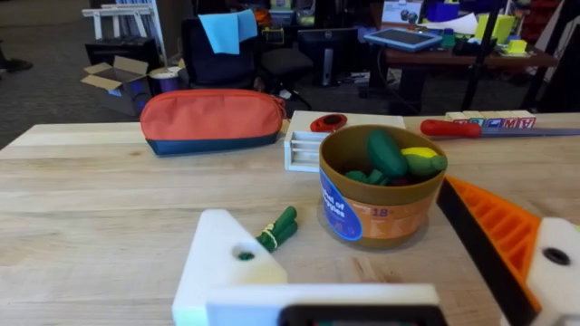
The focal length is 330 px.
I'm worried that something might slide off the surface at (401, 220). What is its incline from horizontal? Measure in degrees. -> Around 84°
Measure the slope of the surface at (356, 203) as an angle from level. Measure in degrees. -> Around 87°
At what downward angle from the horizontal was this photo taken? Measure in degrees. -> Around 33°
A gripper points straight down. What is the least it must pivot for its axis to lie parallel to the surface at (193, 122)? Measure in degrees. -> Around 20°
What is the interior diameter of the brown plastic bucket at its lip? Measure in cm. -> Around 13 centimetres
